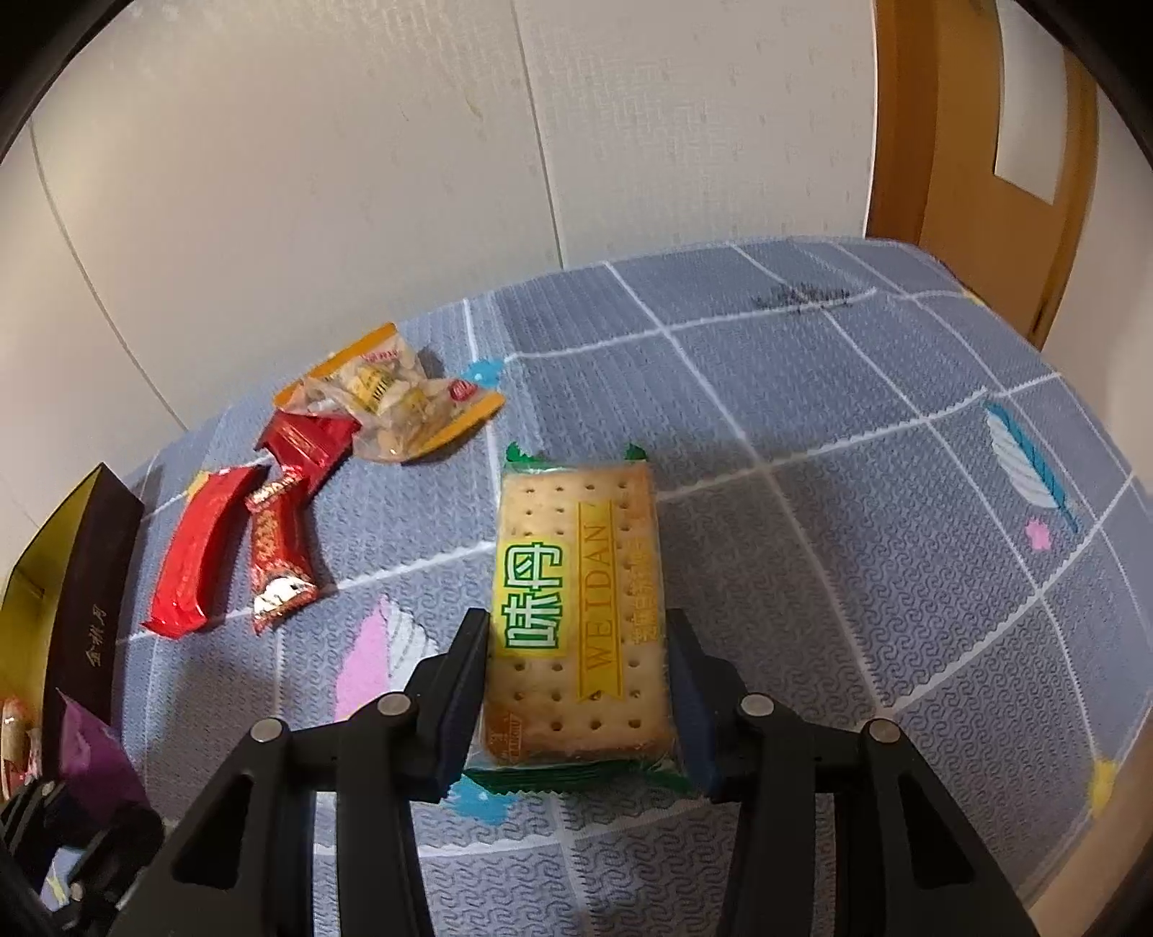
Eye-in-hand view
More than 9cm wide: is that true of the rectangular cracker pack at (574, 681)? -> no
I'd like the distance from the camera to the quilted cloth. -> 14.0cm
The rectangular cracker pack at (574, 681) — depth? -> 10.2cm
